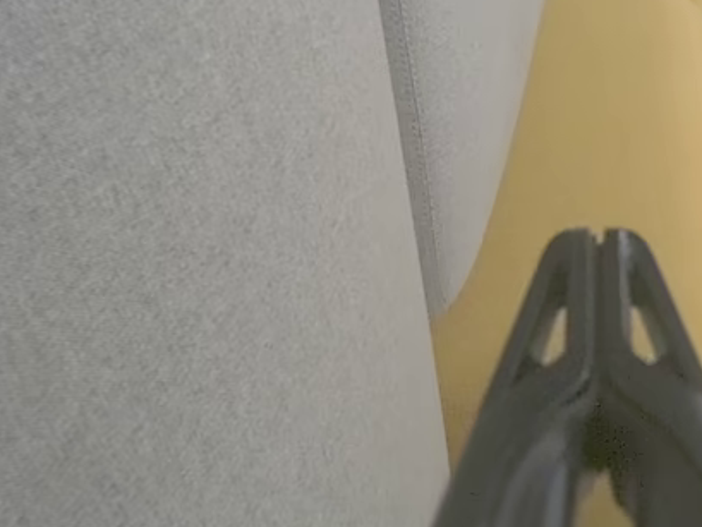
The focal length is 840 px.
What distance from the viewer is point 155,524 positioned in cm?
25.0

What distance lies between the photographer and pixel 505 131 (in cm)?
92.8

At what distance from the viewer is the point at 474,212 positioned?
33.12 inches

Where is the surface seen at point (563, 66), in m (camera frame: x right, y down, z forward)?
(0.333, -0.317, 1.304)

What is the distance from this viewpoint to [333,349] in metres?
0.36

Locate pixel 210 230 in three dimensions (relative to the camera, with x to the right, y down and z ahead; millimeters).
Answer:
(-39, -10, 264)

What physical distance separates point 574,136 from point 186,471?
97.9 centimetres

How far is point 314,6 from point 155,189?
128mm

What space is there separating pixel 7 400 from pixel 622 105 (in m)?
1.12

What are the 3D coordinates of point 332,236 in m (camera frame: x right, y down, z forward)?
(-0.006, -0.011, 0.354)

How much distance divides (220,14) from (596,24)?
129.2 cm

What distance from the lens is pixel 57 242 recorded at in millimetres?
207

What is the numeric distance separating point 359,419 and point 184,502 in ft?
0.45

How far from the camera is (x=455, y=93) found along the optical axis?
71.1 cm

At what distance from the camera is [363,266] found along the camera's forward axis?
0.39 metres

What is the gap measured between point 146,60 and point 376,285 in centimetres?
20.3

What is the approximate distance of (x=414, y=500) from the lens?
19.35 inches

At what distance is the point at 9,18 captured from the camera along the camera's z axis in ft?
0.62
